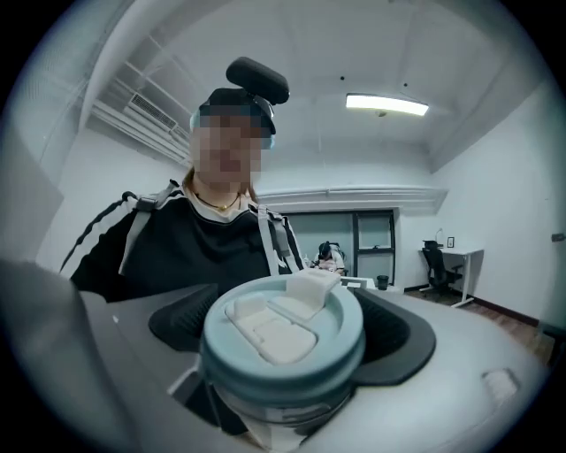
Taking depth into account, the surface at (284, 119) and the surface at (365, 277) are 356cm apart.
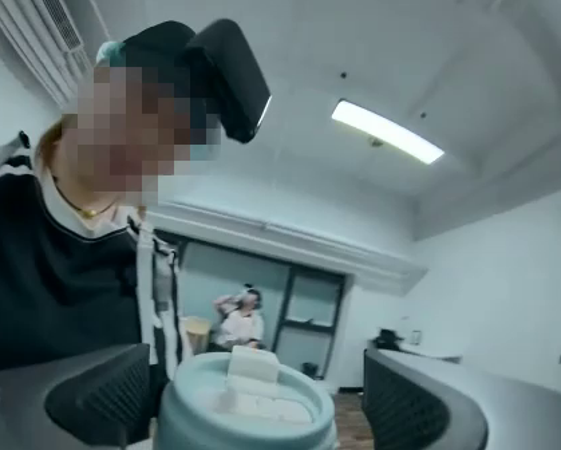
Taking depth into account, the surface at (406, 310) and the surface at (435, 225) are 135cm apart.
